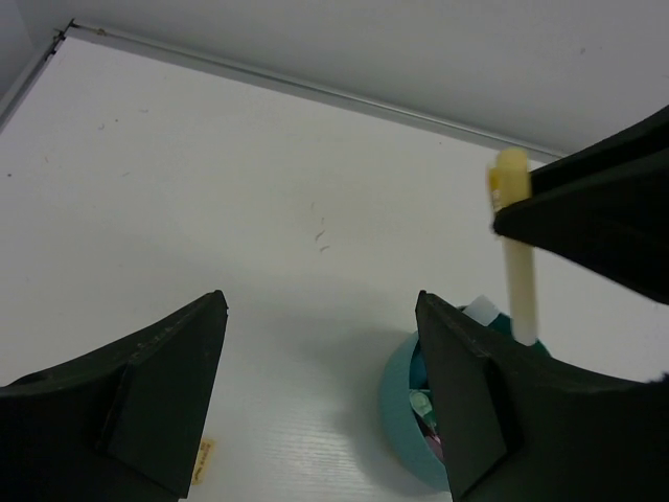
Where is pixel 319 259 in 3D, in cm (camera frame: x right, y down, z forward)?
(-2.1, 0.9, 45.3)

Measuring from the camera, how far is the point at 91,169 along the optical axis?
1.421ft

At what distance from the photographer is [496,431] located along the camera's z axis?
0.08m

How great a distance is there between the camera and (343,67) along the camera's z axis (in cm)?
60.4

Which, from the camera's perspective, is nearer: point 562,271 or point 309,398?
point 309,398

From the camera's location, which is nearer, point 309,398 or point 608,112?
point 309,398

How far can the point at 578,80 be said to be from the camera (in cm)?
59.6

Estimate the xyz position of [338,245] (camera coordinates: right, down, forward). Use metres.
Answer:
(0.000, -0.007, 0.469)

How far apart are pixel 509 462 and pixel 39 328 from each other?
0.40 meters

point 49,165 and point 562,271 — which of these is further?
point 562,271

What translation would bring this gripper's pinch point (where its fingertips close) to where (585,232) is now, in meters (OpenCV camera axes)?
(0.114, -0.027, 0.028)

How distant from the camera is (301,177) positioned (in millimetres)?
501

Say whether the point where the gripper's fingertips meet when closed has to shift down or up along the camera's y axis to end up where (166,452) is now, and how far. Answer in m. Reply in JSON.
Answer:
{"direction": "down", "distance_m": 0.030}

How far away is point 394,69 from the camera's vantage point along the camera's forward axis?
1.976 ft

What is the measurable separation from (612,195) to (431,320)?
0.10 metres

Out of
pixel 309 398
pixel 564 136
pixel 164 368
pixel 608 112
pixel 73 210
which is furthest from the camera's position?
pixel 564 136

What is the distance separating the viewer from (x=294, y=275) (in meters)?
0.44

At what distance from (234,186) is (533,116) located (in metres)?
0.49

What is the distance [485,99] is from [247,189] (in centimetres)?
40.7

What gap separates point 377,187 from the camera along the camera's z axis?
0.53 metres

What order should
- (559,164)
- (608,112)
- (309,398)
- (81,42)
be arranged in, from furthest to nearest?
(608,112), (81,42), (309,398), (559,164)

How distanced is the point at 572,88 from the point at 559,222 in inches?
21.66

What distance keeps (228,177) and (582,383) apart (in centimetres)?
45.3

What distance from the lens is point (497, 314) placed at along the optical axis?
34.6cm

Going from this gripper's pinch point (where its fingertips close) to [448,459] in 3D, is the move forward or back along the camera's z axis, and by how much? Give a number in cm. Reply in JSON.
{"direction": "back", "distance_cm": 3.8}

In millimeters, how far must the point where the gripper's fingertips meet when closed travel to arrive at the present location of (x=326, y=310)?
281

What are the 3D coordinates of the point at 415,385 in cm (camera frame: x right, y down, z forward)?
(6.3, 10.9, 33.3)
